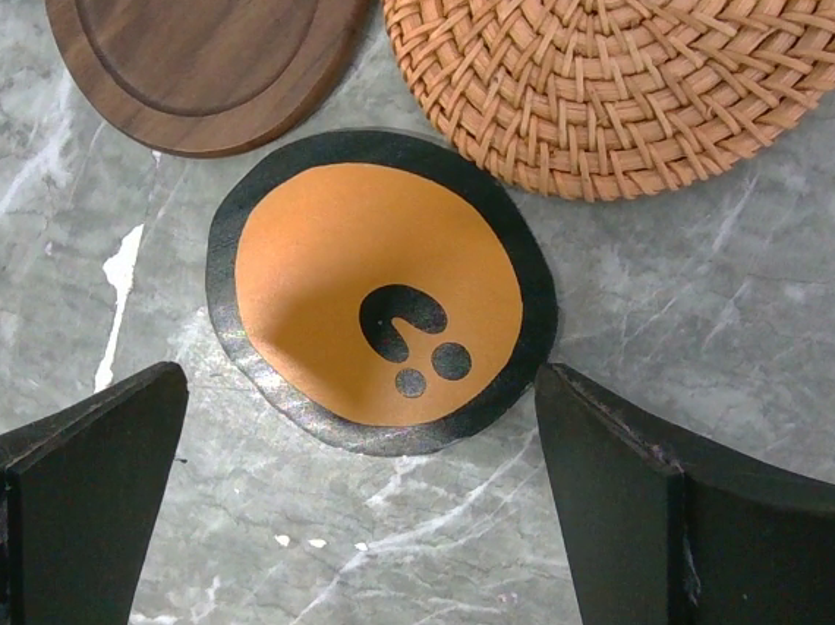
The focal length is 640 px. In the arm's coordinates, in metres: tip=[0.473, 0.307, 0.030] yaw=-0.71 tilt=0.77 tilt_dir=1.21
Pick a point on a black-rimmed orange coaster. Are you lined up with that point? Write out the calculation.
Black-rimmed orange coaster: at (383, 299)
Going straight down, the gripper lands at: (379, 361)
Offset right in the image ~ 0.001 m
Offset up in the image ~ 0.016 m
Image right, in the arm's axes = (cos(yaw), sin(yaw)) = (cos(-0.71), sin(-0.71)) = (0.758, -0.652)
Image up, in the arm's axes = (-sin(yaw), cos(yaw)) = (0.652, 0.758)
Move = offset right * image right + offset up * image up = 0.001 * (0.758, -0.652) + 0.016 * (0.652, 0.758) = (0.011, 0.011) m
Target = tip + move = (0.473, 0.307) + (0.011, 0.011) = (0.484, 0.318) m
Length of the move = sqrt(0.011**2 + 0.011**2) = 0.016 m
Lined up (within 0.02 m)? 0.016 < 0.02, so yes
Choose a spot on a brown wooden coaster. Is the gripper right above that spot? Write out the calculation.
Brown wooden coaster: at (205, 35)
Going straight down, the gripper lands at: (379, 361)
Offset right in the image ~ -0.042 m
Offset up in the image ~ 0.081 m
Image right, in the arm's axes = (cos(yaw), sin(yaw)) = (cos(-0.71), sin(-0.71)) = (0.758, -0.652)
Image up, in the arm's axes = (-sin(yaw), cos(yaw)) = (0.652, 0.758)
Move = offset right * image right + offset up * image up = -0.042 * (0.758, -0.652) + 0.081 * (0.652, 0.758) = (0.021, 0.089) m
Target = tip + move = (0.473, 0.307) + (0.021, 0.089) = (0.494, 0.396) m
Length of the move = sqrt(0.021**2 + 0.089**2) = 0.091 m
Lined up (within 0.02 m)? 0.091 >= 0.02, so no
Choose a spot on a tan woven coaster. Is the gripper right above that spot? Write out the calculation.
Tan woven coaster: at (611, 66)
Going straight down, the gripper lands at: (379, 361)
Offset right in the image ~ 0.053 m
Offset up in the image ~ 0.068 m
Image right, in the arm's axes = (cos(yaw), sin(yaw)) = (cos(-0.71), sin(-0.71)) = (0.758, -0.652)
Image up, in the arm's axes = (-sin(yaw), cos(yaw)) = (0.652, 0.758)
Move = offset right * image right + offset up * image up = 0.053 * (0.758, -0.652) + 0.068 * (0.652, 0.758) = (0.085, 0.017) m
Target = tip + move = (0.473, 0.307) + (0.085, 0.017) = (0.558, 0.324) m
Length of the move = sqrt(0.085**2 + 0.017**2) = 0.087 m
Lined up (within 0.02 m)? 0.087 >= 0.02, so no
